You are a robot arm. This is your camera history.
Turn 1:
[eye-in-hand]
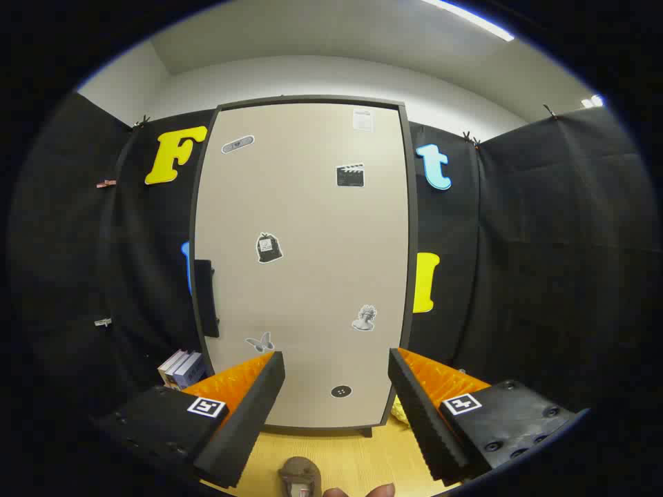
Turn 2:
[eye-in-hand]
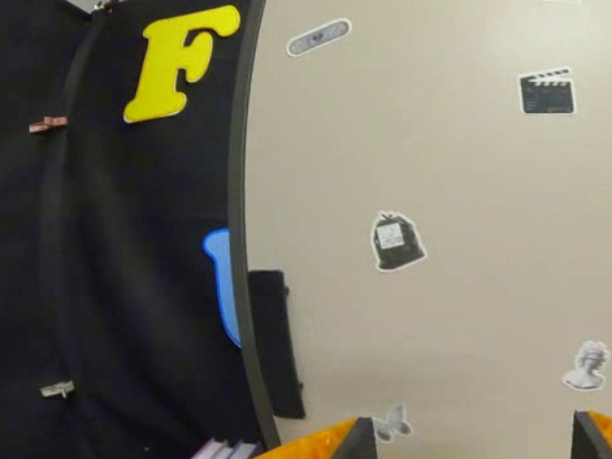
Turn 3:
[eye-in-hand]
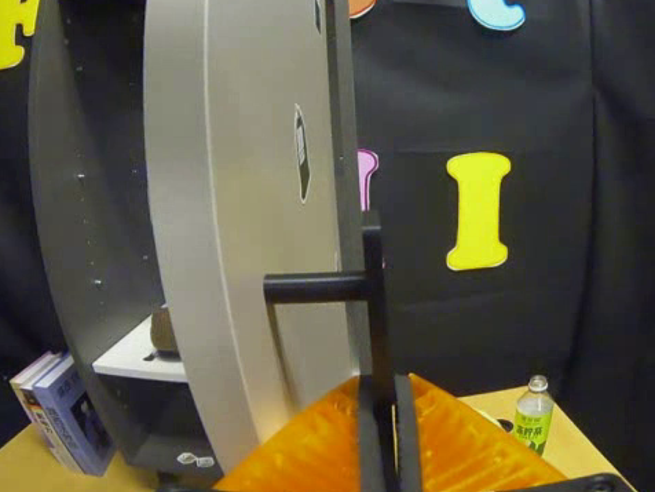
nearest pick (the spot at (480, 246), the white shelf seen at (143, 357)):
The white shelf seen at (143, 357).
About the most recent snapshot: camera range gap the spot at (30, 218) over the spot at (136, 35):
8 in.
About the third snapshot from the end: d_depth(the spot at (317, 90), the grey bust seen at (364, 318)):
21 in.
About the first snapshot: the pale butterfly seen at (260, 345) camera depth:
14 in.
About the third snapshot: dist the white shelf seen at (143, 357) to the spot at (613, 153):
43 in.
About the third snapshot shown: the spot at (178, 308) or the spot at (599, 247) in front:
The spot at (178, 308).
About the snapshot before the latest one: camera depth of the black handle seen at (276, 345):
16 in.
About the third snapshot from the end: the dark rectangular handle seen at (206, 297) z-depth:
14 in.
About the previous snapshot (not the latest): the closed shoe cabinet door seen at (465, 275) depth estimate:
13 in.
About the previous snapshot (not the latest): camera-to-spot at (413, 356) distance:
14 in.
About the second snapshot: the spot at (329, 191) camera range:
15 in.
